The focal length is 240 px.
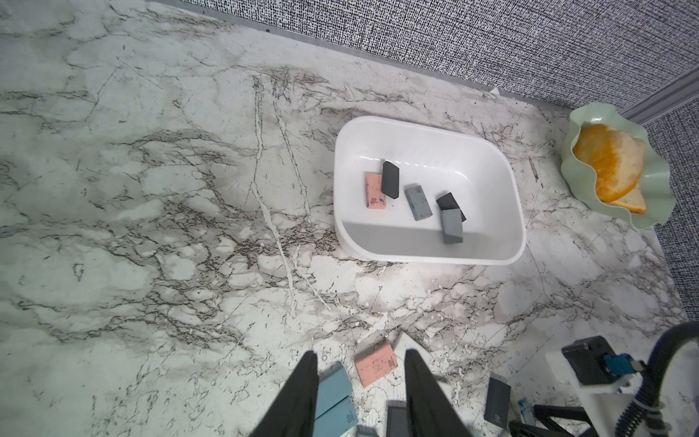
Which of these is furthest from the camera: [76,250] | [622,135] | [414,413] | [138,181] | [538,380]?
[622,135]

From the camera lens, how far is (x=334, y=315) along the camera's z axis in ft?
0.89

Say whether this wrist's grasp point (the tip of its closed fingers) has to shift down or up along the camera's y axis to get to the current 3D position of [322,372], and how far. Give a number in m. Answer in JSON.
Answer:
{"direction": "down", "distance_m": 0.094}

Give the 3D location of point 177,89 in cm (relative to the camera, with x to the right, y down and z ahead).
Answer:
(-21.8, -15.1, 29.6)

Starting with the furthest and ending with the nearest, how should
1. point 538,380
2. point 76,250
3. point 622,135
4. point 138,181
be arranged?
point 622,135, point 538,380, point 138,181, point 76,250

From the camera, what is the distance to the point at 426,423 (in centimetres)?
6.4

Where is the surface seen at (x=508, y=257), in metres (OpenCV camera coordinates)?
(0.178, 0.039, 0.289)

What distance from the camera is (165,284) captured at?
237 millimetres

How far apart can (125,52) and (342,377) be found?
42.8 cm

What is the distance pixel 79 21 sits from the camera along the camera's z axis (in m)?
0.29

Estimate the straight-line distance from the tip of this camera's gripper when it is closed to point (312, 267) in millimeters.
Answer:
191

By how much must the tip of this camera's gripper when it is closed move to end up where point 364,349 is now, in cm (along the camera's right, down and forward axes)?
(0.8, 8.1, 17.4)

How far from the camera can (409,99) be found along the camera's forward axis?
15.58 inches

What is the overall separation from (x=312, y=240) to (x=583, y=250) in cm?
44.2

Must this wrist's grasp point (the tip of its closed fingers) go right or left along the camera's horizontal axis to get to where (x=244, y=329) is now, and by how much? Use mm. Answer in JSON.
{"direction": "left", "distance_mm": 113}

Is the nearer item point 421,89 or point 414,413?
point 414,413

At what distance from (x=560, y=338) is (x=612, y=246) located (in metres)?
0.21

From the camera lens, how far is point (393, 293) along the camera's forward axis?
0.30 meters

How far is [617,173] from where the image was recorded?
38.2 cm

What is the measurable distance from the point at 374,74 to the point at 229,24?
0.22 meters

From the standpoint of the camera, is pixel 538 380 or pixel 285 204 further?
pixel 538 380

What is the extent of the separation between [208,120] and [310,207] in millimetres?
158

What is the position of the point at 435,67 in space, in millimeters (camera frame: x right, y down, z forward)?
(142, -265, 447)

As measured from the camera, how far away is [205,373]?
0.23 m

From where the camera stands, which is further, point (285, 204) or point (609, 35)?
point (609, 35)

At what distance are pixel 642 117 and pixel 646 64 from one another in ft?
0.46

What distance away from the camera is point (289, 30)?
15.25 inches
